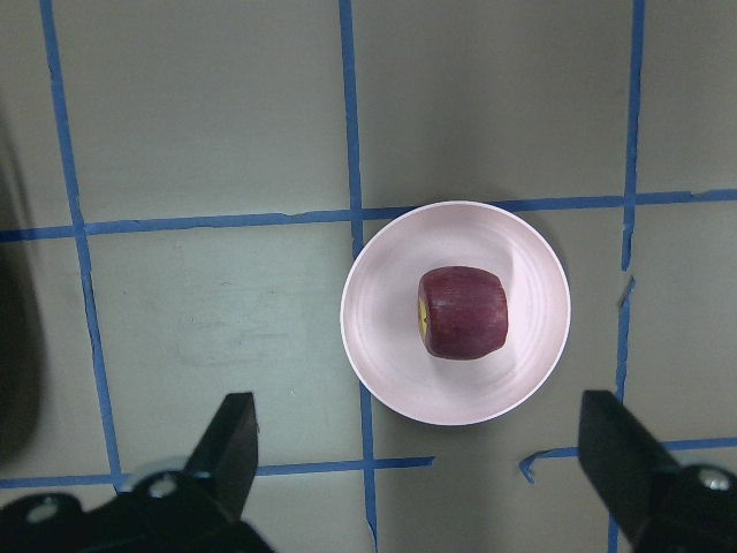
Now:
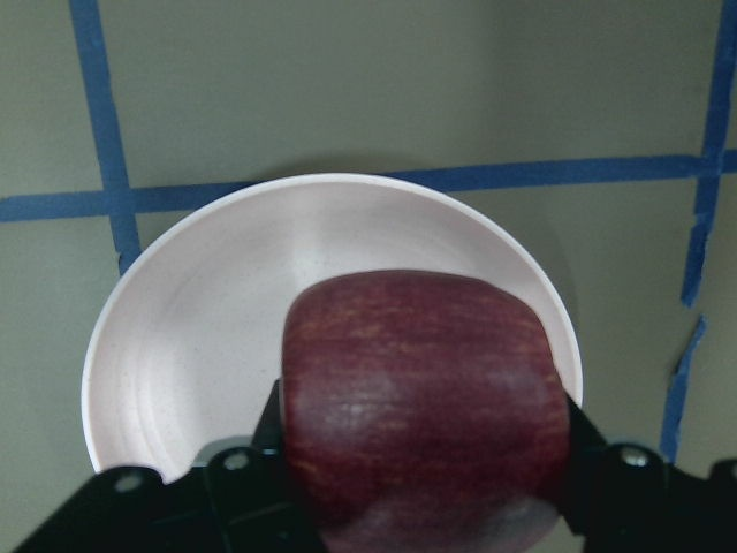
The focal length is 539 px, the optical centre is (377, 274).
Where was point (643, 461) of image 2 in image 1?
on the gripper
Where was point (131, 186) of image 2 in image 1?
[363, 207]
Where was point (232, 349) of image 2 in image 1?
[401, 285]
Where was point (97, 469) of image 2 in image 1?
[343, 336]
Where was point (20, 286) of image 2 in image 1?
[306, 253]
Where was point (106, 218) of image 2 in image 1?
[350, 222]
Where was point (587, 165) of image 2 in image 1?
[570, 200]
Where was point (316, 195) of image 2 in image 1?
[449, 210]
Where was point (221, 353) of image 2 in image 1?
[396, 287]
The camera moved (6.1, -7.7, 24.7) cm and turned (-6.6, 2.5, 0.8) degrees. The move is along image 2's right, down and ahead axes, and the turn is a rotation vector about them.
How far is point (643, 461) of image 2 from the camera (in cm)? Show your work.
Same point in image 1: it moves with the camera, so can't triangulate
Depth by eye ~ 10.4 cm
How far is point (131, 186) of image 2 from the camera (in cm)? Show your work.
Same point in image 1: (363, 207)
Lens distortion: small
Without the rotation = (363, 207) rotated by (6.6, -2.5, -0.8) degrees = (337, 143)
Parallax in x = 337 - 131 = 206 px
Pixels from centre = 337 - 377 = -40 px
Depth = (focal length * move right - pixels from centre * move ahead) / parallax = (539 * 6.1 - (-40) * 24.7) / 206 = (3287.9 - (-988)) / 206 = 4275.9 / 206 = 20.8 cm
